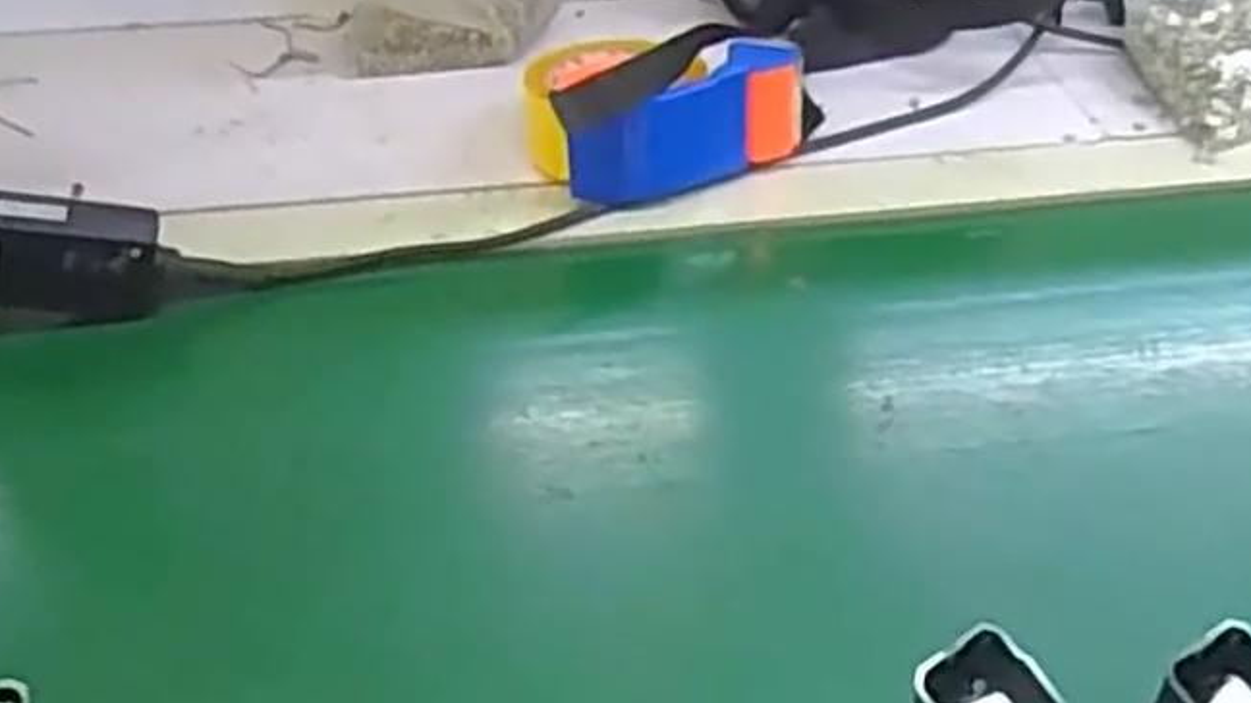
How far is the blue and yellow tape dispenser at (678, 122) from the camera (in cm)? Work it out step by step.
Endpoints: (530, 149), (806, 94)
Actual span ≈ 16.3 cm
Apparent span = √((806 − 530)² + (149 − 94)²) = 281 px
Focal length ≈ 1300 px
Depth = focal length × actual span ÷ apparent span = 1300 × 16.3 ÷ 281 = 75.4 cm
